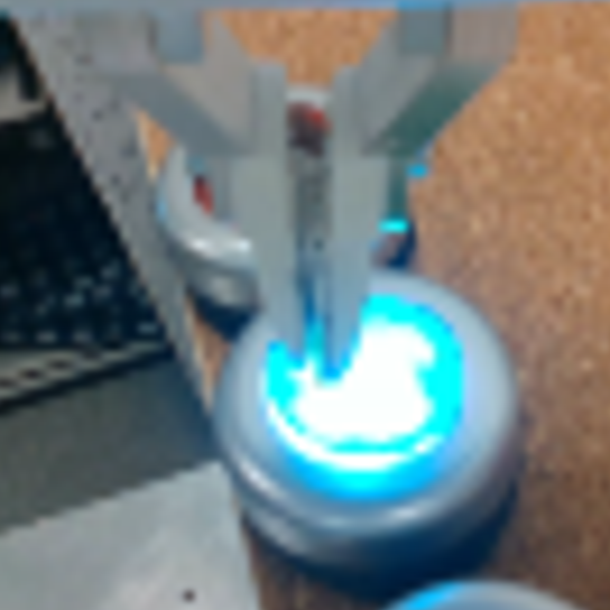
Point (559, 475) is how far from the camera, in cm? 23.0cm
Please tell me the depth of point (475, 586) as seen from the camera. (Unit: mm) 183mm
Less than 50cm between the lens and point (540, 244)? Yes
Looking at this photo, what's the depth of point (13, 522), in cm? 175.7cm
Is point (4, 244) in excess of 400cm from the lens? No
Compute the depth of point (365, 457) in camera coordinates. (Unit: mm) 196mm
